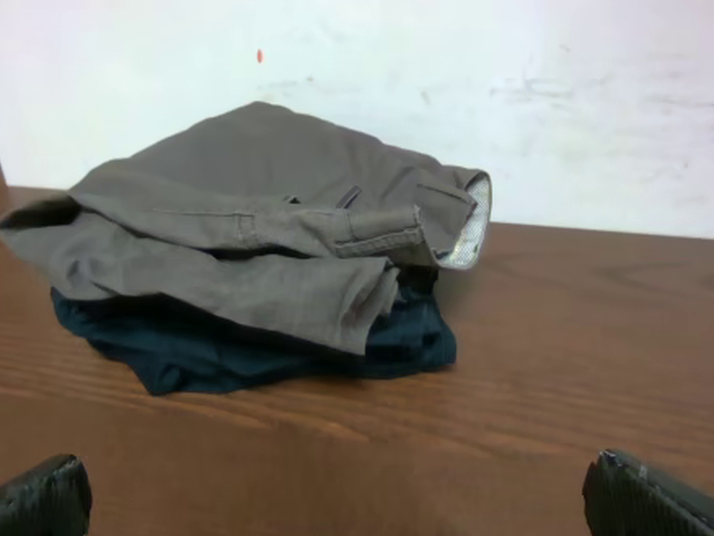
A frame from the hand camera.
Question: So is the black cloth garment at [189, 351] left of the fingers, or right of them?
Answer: Left.

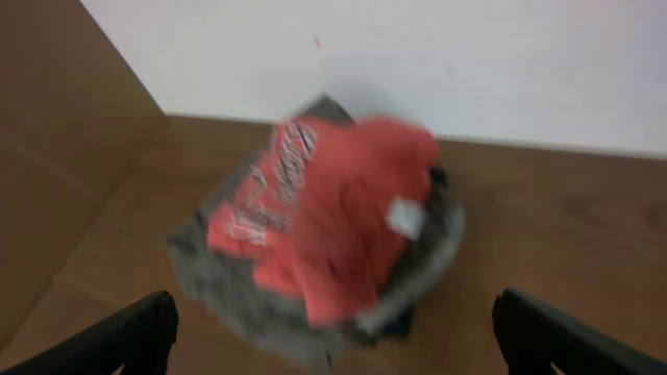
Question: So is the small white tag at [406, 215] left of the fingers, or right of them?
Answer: Right.

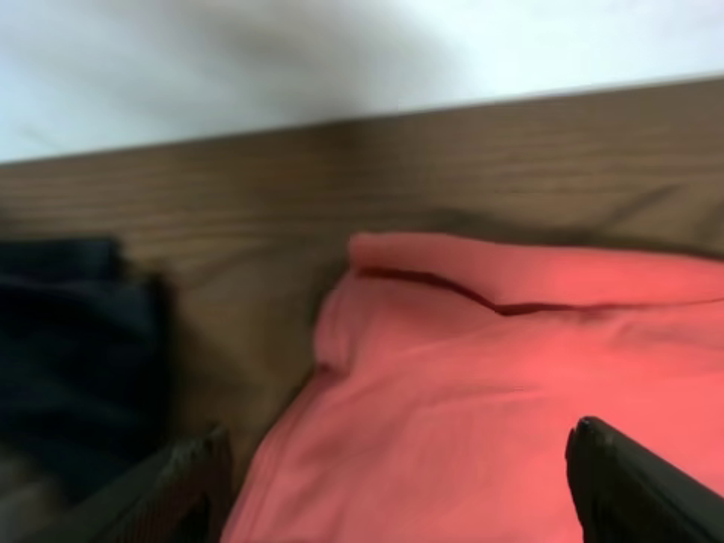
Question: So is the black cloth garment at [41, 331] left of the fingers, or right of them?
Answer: Left.

